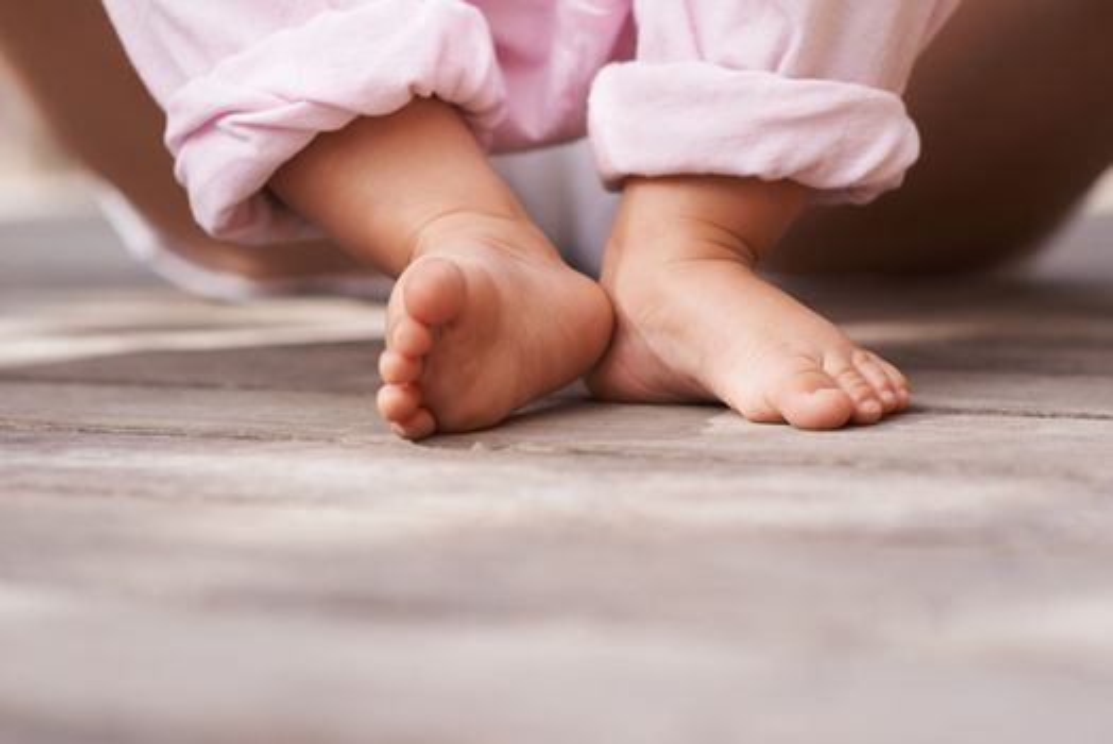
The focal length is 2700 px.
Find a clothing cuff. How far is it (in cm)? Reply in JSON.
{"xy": [750, 126], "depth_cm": 89.5}
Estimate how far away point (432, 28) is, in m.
0.888
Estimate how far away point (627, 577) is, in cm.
67.6
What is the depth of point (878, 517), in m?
0.722
